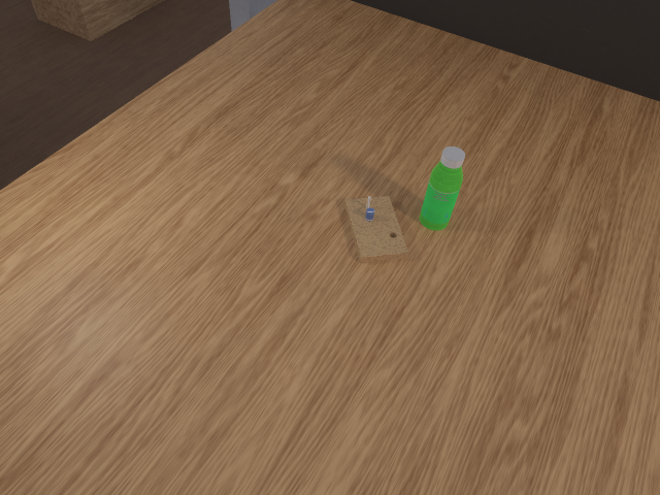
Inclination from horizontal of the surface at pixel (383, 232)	0 deg
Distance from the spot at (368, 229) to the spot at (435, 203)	102 millimeters
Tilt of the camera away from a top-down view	40 deg
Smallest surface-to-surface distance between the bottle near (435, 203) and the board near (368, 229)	38 millimeters
